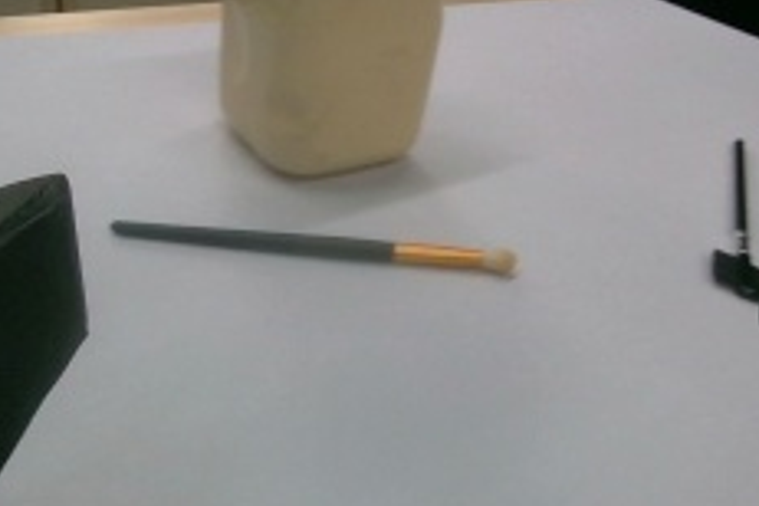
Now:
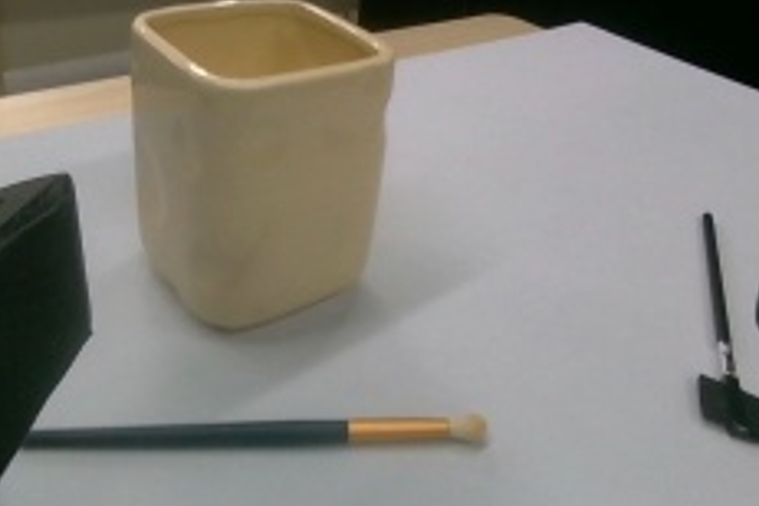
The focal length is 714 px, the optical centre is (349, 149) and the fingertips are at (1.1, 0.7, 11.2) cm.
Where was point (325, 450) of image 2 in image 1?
[372, 265]
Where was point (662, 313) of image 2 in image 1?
[686, 207]
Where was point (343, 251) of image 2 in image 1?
[400, 117]
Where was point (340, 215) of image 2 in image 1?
[398, 80]
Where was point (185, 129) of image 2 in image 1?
out of view
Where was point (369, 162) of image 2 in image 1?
[427, 38]
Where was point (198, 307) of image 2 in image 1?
[269, 152]
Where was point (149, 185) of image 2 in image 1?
[234, 46]
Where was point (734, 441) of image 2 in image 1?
[740, 299]
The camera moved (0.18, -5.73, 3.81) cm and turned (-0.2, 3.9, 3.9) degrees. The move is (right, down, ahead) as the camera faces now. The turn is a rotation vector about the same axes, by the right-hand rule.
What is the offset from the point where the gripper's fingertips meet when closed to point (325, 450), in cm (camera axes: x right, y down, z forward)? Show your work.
Match in image 1: (372, 265)
Lens distortion: small
Corrected for the turn = (372, 265) rotated by (0.2, -3.9, -3.9) degrees = (331, 262)
Parallax in y = 262 - 450 = -188 px
Pixels from centre = 262 - 149 = 113 px
Depth = (focal length * move down - pixels from centre * move ahead) / parallax = (714 * (-5.73) - 113 * 3.81) / (-188) = (-4091.22 - 430.53) / (-188) = -4521.75 / (-188) = 24.1 cm
Right of the camera = (x - centre x) * depth / focal length = (325 - 349) * 24.1 / 714 = -0.8 cm
Down from the camera = (y - centre y) * depth / focal length = (450 - 149) * 24.1 / 714 = 10.2 cm
From the fingertips = (right, down, depth) - fingertips = (-0.8, 10.2, 24.1) - (1.1, 0.7, 11.2) = (-1.9, 9.5, 12.9) cm
Is that point where the fingertips would close? no
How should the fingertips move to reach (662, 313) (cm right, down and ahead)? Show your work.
Match in image 1: (686, 207)
Lens distortion: small
Corrected for the turn = (686, 207) rotated by (0.2, -3.9, -3.9) degrees = (631, 182)
Parallax in y = 182 - 313 = -131 px
Pixels from centre = 182 - 149 = 33 px
Depth = (focal length * move down - pixels from centre * move ahead) / parallax = (714 * (-5.73) - 33 * 3.81) / (-131) = (-4091.22 - 125.73) / (-131) = -4216.95 / (-131) = 32.2 cm
Right of the camera = (x - centre x) * depth / focal length = (662 - 349) * 32.2 / 714 = 14.1 cm
Down from the camera = (y - centre y) * depth / focal length = (313 - 149) * 32.2 / 714 = 7.4 cm
From the fingertips = (right, down, depth) - fingertips = (14.1, 7.4, 32.2) - (1.1, 0.7, 11.2) = (13.0, 6.7, 21.0) cm
Is that point where the fingertips would close? no
